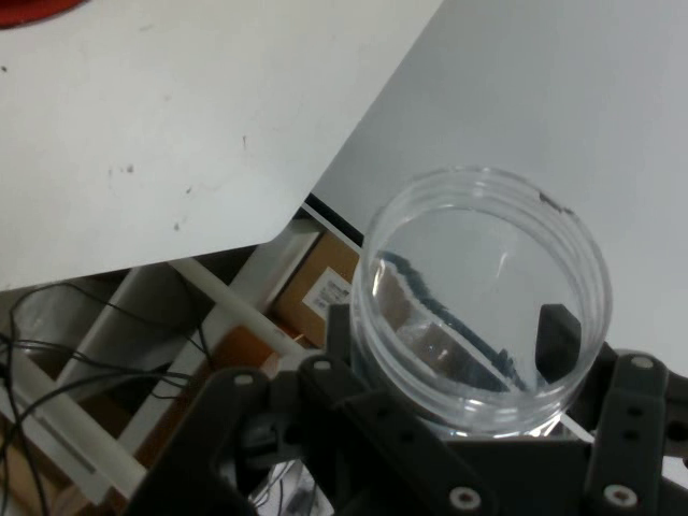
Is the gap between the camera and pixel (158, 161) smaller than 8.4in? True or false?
False
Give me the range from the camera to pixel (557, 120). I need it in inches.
~41.4in
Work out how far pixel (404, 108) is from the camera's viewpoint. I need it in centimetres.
~119.1cm
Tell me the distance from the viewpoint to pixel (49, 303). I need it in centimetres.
~151.6cm
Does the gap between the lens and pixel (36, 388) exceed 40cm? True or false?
True
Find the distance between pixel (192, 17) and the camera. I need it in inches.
~16.8in
